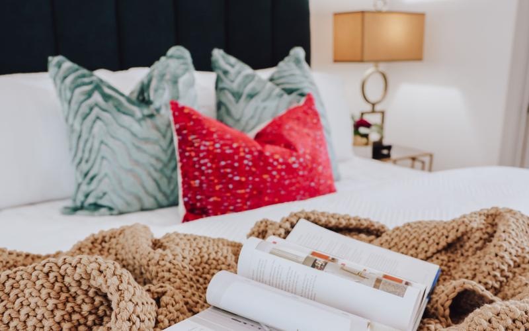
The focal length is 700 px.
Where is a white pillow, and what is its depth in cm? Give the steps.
Pixel: (336, 113)
Edge pixels: (325, 73), (348, 159)
Apparent span = sqrt((348 - 325)**2 + (159 - 73)**2) = 89 px
Actual span ~ 31.7 cm
Distance = focal length * actual span / apparent span = 700 * 31.7 / 89 = 249.3 cm
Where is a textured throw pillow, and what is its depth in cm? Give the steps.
Pixel: (123, 135)
Edge pixels: (112, 213), (171, 47)
Apparent span = sqrt((171 - 112)**2 + (213 - 47)**2) = 176 px
Actual span ~ 48.9 cm
Distance = focal length * actual span / apparent span = 700 * 48.9 / 176 = 194.5 cm
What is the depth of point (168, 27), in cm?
246.6
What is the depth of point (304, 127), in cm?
205.9
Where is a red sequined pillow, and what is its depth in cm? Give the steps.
Pixel: (250, 162)
Edge pixels: (179, 167), (327, 155)
Apparent span = sqrt((327 - 179)**2 + (167 - 155)**2) = 148 px
Actual span ~ 40.4 cm
Distance = focal length * actual span / apparent span = 700 * 40.4 / 148 = 191.1 cm
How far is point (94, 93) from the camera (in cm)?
194.5
